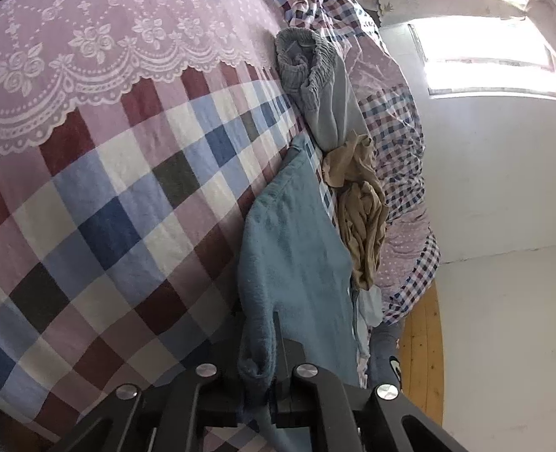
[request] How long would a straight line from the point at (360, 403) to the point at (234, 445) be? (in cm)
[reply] 18.0
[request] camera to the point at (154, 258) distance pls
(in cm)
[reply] 11.8
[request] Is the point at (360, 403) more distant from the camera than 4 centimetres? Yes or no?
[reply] yes
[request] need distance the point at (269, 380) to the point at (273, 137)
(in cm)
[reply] 22.0
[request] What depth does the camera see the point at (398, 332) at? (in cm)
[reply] 113.1
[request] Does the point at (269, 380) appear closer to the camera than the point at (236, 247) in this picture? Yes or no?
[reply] yes
